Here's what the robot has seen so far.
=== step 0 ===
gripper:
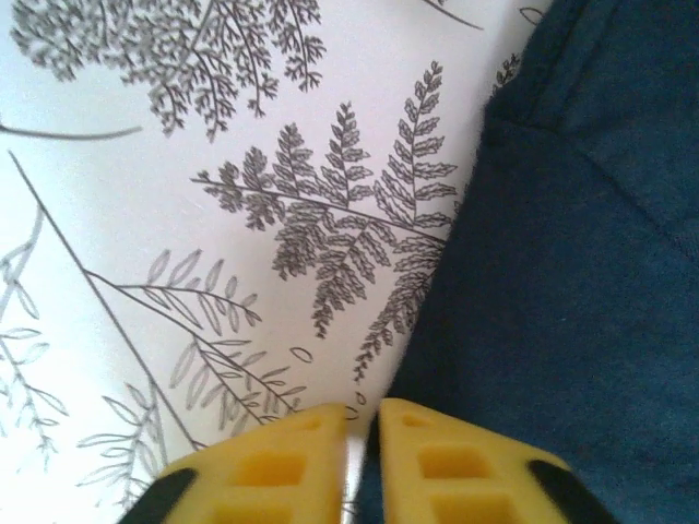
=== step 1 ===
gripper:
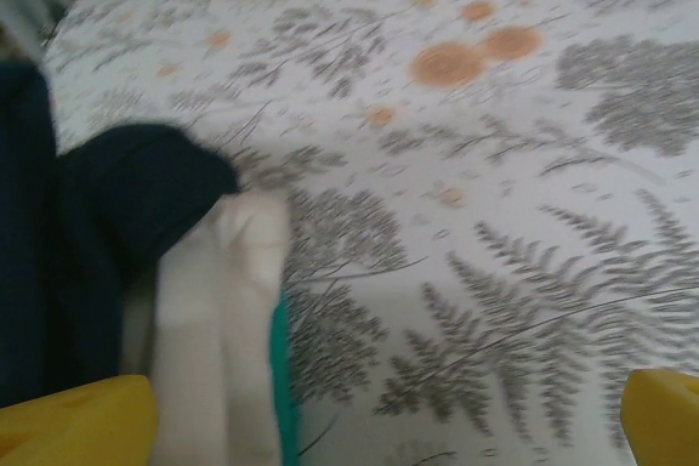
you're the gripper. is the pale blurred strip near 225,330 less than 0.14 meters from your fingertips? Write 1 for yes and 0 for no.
1
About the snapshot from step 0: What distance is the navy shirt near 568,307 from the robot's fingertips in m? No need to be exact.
0.05
